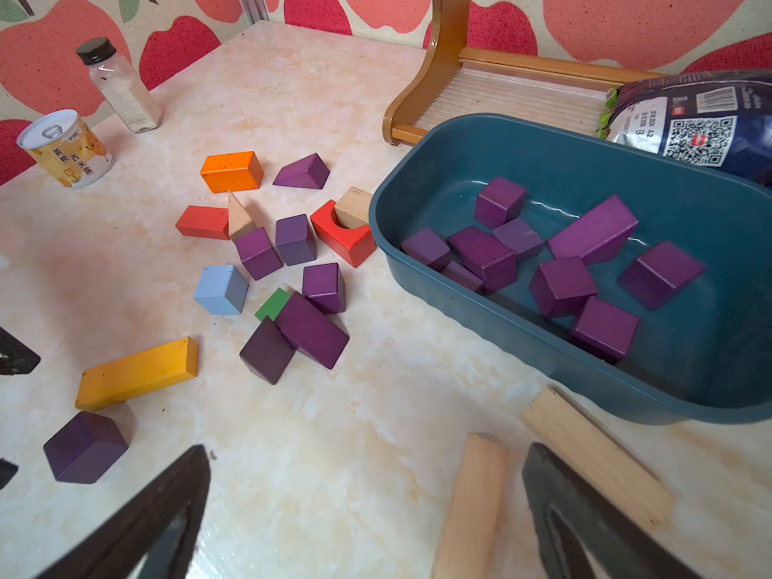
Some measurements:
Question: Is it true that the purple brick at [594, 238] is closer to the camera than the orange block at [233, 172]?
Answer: yes

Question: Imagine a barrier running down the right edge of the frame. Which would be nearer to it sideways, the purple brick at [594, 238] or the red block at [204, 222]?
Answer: the purple brick

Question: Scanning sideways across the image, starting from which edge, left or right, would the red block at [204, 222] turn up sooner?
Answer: left

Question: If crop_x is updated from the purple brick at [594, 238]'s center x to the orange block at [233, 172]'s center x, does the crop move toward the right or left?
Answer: left

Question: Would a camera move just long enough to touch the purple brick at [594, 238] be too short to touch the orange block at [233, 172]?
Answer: yes

